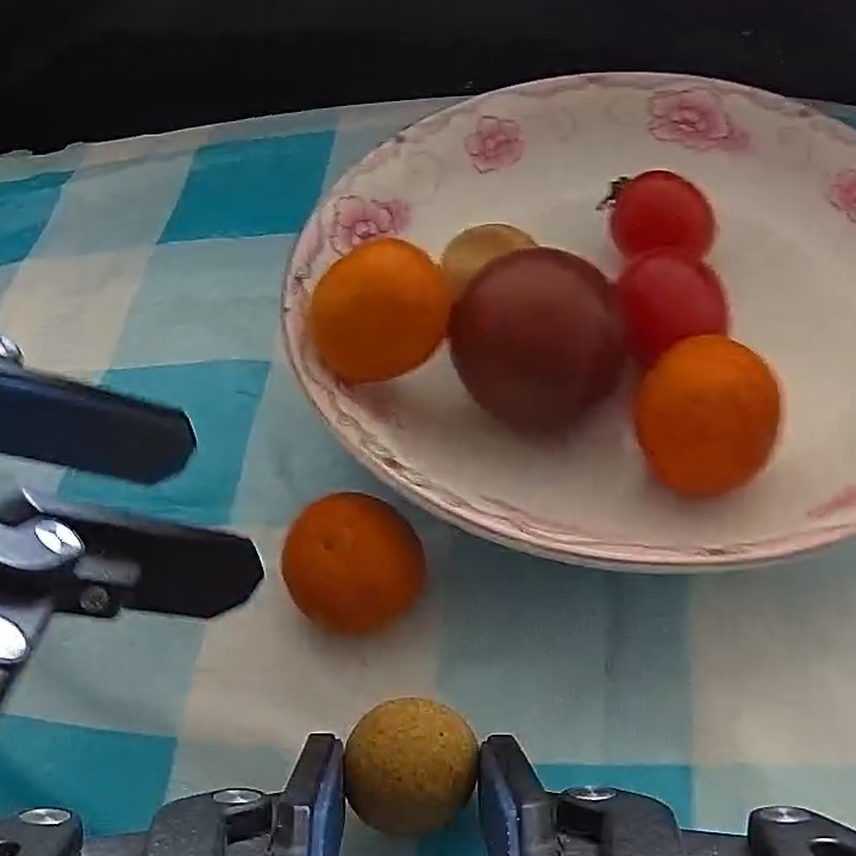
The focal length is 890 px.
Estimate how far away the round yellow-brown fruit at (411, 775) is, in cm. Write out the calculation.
Real size ≈ 2.3 cm
Edges: (411, 697), (411, 836)
Apparent size = 836 − 697 = 139 px
Distance = focal length × real size ÷ apparent size = 890 × 2.3 ÷ 139 = 14.7 cm
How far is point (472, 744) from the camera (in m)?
0.140
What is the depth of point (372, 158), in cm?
24.2
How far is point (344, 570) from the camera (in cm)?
18.4
